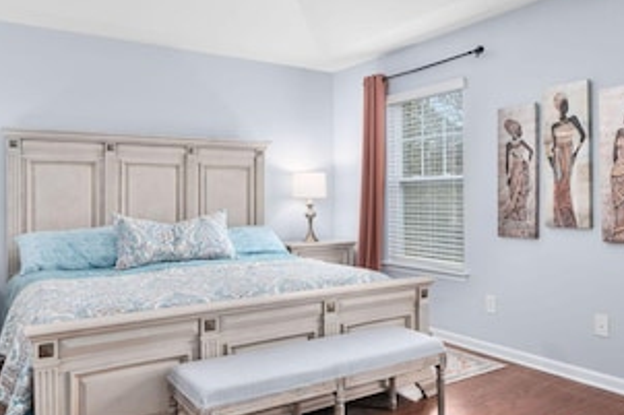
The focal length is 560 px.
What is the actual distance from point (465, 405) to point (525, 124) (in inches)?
74.5

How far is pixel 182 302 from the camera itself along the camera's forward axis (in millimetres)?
2547

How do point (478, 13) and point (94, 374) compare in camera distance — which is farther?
point (478, 13)

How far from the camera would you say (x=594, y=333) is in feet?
10.9

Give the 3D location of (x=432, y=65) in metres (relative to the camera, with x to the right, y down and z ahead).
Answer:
(0.99, -1.14, 4.47)

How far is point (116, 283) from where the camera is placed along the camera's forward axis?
9.66 feet

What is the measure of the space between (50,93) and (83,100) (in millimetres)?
230

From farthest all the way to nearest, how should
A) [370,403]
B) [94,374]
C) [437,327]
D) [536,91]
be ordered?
[437,327] > [536,91] > [370,403] > [94,374]

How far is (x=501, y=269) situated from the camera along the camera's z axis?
3941mm

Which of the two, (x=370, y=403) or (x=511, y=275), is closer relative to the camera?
(x=370, y=403)

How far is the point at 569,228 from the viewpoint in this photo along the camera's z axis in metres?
3.45

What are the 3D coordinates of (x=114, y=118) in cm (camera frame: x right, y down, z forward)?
(-156, -70, 456)

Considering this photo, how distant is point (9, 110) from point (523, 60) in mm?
3687

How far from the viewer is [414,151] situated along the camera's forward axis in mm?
4812

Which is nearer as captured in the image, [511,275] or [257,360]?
[257,360]

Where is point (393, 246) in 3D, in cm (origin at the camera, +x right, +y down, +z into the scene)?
(75, 36, 499)

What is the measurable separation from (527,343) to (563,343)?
0.89 feet

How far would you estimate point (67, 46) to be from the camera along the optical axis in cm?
439

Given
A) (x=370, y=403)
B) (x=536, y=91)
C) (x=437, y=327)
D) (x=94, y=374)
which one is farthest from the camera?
(x=437, y=327)

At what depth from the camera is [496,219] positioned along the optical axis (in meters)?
3.97

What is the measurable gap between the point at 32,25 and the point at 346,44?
2404 mm

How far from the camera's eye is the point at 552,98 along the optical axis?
11.6 ft

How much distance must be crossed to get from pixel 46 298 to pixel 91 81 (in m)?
2.38
